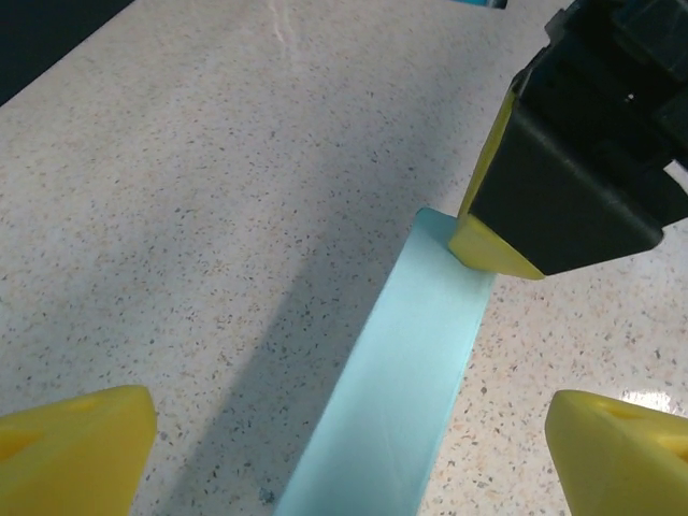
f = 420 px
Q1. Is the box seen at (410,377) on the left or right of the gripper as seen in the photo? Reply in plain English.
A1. Confirmed: right.

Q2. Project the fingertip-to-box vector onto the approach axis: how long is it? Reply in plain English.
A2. 2.0 inches ahead.

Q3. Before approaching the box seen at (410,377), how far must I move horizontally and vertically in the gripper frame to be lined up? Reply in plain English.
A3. You'd move 0.9 inches right and 1.5 inches down.

